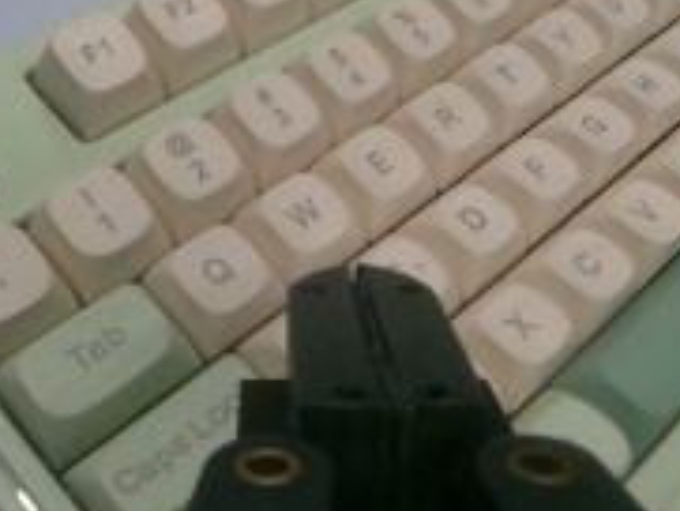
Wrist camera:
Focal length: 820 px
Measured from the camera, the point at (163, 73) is 146 millimetres away.
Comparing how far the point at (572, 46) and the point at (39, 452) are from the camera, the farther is the point at (572, 46).
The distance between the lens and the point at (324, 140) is 147 millimetres.
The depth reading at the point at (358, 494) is 75 millimetres.
